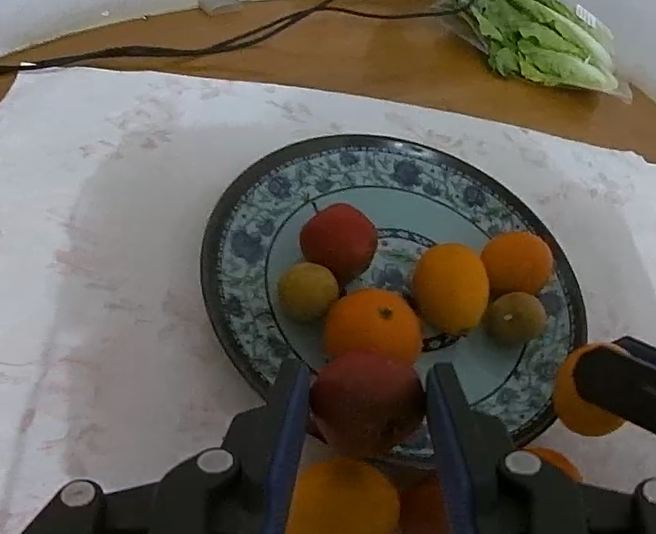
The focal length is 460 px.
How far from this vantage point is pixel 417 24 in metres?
0.436

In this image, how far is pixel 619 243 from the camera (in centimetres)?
26.1

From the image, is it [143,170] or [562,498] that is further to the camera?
[143,170]

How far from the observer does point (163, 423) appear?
150 millimetres

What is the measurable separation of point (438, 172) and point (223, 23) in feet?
0.831

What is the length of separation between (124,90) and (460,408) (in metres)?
0.279

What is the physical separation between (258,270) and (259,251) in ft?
0.033

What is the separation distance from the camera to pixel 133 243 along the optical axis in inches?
7.67

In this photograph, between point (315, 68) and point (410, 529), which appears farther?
point (315, 68)

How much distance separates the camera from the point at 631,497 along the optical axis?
0.065m

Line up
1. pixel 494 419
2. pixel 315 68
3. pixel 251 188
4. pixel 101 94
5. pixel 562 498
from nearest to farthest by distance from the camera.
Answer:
1. pixel 562 498
2. pixel 494 419
3. pixel 251 188
4. pixel 101 94
5. pixel 315 68

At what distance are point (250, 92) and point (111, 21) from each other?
18.0 cm

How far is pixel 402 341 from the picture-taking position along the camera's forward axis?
15.4 centimetres

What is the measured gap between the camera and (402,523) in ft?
0.435

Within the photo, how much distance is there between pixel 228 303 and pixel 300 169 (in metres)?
0.087

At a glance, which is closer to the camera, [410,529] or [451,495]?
[451,495]

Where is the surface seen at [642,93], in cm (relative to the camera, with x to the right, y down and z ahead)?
(44.3, -24.7, 51.2)

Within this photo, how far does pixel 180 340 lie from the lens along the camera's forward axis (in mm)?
172

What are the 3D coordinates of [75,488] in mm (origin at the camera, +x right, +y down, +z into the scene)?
(-48, 41, 70)

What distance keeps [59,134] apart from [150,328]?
0.480 feet

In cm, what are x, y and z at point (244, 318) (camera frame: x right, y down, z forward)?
(-3.1, 1.9, 17.1)

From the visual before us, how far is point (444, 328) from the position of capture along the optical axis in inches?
7.12

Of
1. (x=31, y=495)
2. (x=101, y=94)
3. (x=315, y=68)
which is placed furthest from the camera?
(x=315, y=68)
